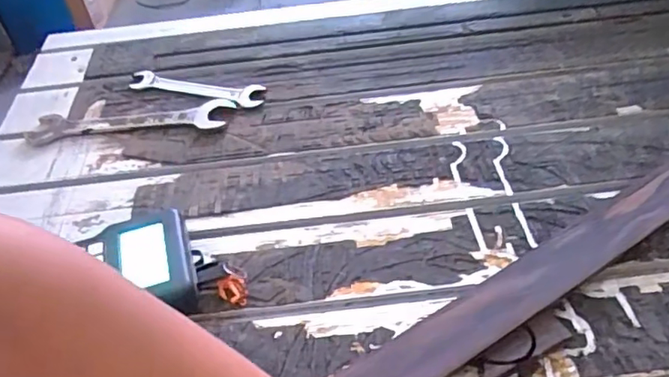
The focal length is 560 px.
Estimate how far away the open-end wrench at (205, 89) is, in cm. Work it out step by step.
Edge pixels: (129, 84), (263, 100)
Real span across the view: about 17.6 cm
Apparent span = sqrt((263 - 129)^2 + (100 - 84)^2) = 135 px
Distance = focal length * real span / apparent span = 560 * 17.6 / 135 = 73.0 cm
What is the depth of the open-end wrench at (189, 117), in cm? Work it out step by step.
Edge pixels: (35, 127), (237, 107)
Real span across the view: about 25.1 cm
Apparent span = sqrt((237 - 35)^2 + (127 - 107)^2) = 203 px
Distance = focal length * real span / apparent span = 560 * 25.1 / 203 = 69.2 cm
